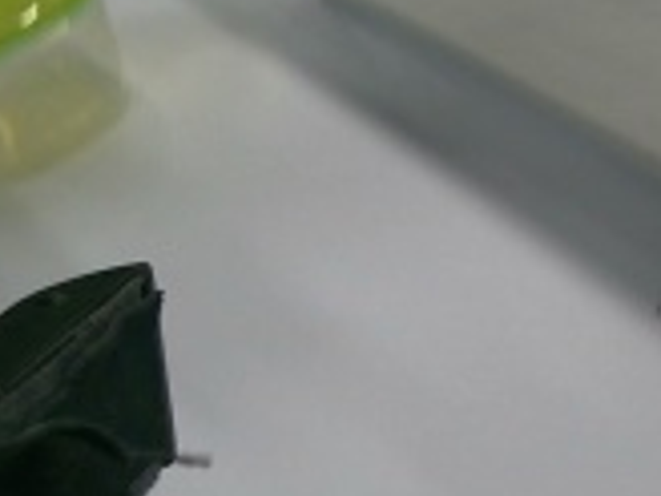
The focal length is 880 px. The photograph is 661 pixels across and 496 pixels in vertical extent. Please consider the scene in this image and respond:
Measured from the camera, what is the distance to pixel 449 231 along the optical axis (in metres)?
0.299

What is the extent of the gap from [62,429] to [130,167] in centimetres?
29.7

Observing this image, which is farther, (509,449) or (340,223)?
(340,223)

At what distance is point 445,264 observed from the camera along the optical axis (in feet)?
0.949

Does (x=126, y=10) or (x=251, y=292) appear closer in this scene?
(x=251, y=292)

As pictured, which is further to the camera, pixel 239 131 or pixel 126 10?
pixel 126 10

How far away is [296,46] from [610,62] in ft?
0.470

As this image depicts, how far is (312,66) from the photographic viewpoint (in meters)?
0.380

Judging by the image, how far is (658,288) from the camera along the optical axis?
0.258m

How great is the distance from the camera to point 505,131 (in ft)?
1.063

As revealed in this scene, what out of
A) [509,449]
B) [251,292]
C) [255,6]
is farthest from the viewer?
[255,6]

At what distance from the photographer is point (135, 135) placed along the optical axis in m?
0.376

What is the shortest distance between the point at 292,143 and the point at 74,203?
0.084m

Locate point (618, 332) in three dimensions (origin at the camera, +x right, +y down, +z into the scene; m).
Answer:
(0.086, 0.026, 0.253)

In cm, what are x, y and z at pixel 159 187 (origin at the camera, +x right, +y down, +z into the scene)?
(-6.2, -2.3, 35.1)

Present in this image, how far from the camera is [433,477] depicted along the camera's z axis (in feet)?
0.787

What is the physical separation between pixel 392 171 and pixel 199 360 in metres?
0.096

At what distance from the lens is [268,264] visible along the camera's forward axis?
1.018ft

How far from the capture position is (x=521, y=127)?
0.324 meters

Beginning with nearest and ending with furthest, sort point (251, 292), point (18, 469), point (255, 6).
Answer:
point (18, 469) < point (251, 292) < point (255, 6)

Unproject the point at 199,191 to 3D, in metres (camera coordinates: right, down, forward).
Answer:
(-0.047, -0.021, 0.344)

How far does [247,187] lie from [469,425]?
13.6 centimetres

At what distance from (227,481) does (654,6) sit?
235 mm
